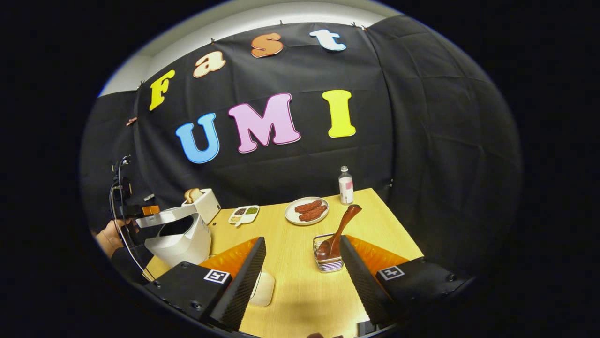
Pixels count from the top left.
Of point (347,237) and the yellow wooden table at (300,282), the shallower in depth is point (347,237).
The chopstick holder at (327,262) appears at a camera distance of 31.4 centimeters.
The distance from the yellow wooden table at (300,282) to the chopstick holder at (327,262) is 11.0 centimeters.
The direct distance between point (329,95) and point (345,105) works out to 11.0 centimeters.
